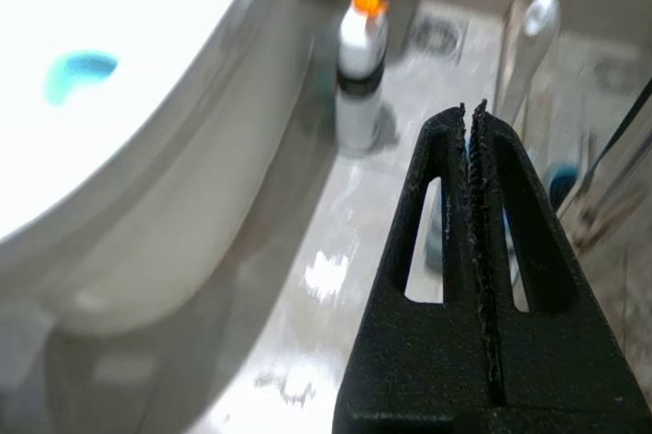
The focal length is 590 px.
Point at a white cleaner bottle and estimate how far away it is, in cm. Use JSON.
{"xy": [365, 18], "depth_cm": 67.0}
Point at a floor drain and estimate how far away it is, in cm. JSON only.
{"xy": [435, 32], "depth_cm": 103.1}
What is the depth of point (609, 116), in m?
0.939
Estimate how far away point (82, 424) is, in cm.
65.0
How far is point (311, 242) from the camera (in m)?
0.790
